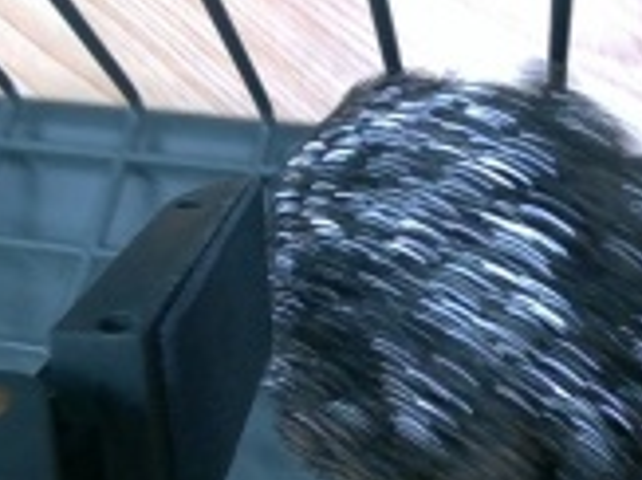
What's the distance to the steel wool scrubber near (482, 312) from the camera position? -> 105mm
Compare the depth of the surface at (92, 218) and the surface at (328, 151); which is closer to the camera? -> the surface at (328, 151)
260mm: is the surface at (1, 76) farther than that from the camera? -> no
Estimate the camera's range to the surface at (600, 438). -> 100mm
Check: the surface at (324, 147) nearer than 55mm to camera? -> no
